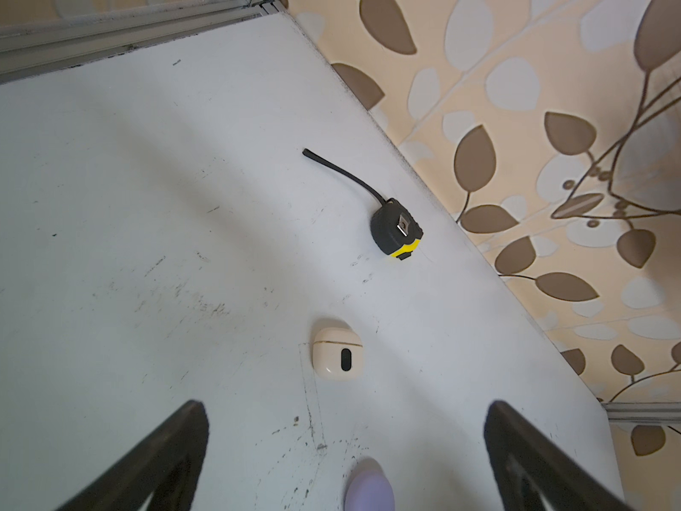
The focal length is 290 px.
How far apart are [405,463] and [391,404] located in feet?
0.17

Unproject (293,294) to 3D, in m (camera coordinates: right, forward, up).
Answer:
(-0.046, 0.284, -0.036)

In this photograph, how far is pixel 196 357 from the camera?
0.21 meters

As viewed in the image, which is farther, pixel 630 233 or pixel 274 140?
pixel 630 233

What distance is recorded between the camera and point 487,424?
94 millimetres

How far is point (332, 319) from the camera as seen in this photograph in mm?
301

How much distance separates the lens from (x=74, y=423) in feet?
0.55

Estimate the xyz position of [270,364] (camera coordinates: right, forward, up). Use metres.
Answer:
(-0.060, 0.246, -0.087)

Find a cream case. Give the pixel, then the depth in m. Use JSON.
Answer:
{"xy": [337, 353], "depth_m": 0.267}

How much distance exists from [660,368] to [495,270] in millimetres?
412

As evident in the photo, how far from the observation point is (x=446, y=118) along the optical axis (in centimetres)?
48.4

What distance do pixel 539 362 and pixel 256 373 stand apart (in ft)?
1.93

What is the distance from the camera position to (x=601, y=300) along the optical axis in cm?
57.0

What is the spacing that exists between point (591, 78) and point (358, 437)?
520 millimetres

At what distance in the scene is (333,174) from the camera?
38.3 cm

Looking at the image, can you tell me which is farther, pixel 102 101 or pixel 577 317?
pixel 577 317

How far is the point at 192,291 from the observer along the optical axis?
0.23 m

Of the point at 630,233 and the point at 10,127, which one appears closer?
the point at 10,127
